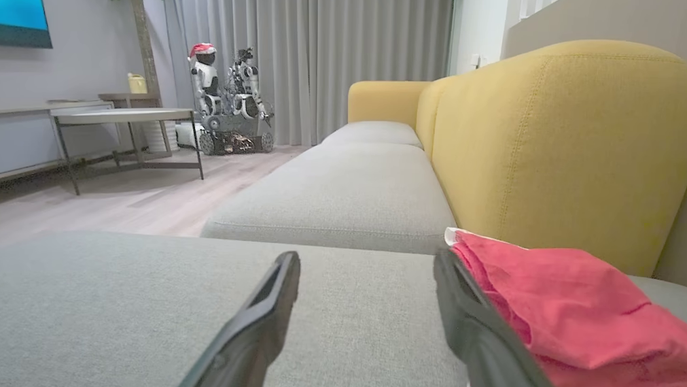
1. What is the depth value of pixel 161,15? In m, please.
Pixel 161,15 sits 3.74 m from the camera.
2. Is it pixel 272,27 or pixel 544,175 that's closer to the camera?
Checking pixel 272,27 against pixel 544,175, the one with less depth is pixel 544,175.
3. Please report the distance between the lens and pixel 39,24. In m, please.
In camera coordinates, pixel 39,24 has a depth of 2.43 m.
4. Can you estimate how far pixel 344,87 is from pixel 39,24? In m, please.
From pixel 39,24 to pixel 344,87 it is 2.48 m.
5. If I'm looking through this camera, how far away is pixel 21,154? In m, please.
The camera is separated from pixel 21,154 by 2.04 m.
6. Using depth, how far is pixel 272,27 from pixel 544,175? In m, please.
As the crow flies, pixel 272,27 to pixel 544,175 is 3.80 m.
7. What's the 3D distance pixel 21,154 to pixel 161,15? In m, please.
The 3D distance between pixel 21,154 and pixel 161,15 comes to 2.33 m.
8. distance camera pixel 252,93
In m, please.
Along the camera's viewing axis, pixel 252,93 is 3.50 m out.
